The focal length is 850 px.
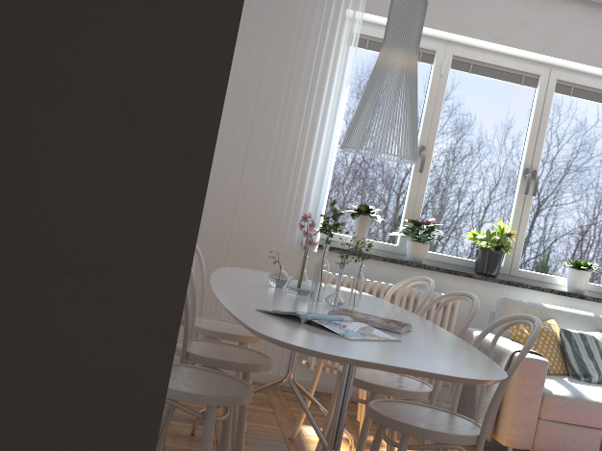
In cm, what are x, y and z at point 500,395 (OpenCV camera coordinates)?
(64, 55, 275)

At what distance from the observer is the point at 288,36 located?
5304 millimetres

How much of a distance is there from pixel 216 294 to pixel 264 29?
2.73 metres

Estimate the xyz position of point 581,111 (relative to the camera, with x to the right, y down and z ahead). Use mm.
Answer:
(1962, -801, 5950)

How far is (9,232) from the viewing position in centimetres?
66

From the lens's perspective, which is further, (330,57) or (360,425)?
(330,57)

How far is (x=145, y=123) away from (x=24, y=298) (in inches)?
6.5

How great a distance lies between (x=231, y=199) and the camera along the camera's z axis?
533cm

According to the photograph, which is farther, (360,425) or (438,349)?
(360,425)

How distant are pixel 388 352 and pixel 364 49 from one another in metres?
3.64

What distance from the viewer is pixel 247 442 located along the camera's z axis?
402 centimetres

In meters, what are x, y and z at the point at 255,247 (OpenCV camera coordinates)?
(-0.29, 0.14, 5.34)

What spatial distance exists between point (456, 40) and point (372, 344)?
367cm

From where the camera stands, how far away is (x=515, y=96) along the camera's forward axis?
588 centimetres

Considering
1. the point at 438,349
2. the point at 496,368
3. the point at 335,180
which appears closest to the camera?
the point at 496,368

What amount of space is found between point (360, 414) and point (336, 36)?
94.1 inches

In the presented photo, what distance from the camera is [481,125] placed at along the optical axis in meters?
5.86

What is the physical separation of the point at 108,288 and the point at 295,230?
4.73 metres

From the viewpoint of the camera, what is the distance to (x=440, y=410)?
121 inches

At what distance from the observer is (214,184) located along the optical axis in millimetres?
5315

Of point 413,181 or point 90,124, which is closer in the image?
point 90,124

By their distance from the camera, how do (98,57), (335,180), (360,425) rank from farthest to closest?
1. (335,180)
2. (360,425)
3. (98,57)

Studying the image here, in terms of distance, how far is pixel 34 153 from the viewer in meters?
0.66
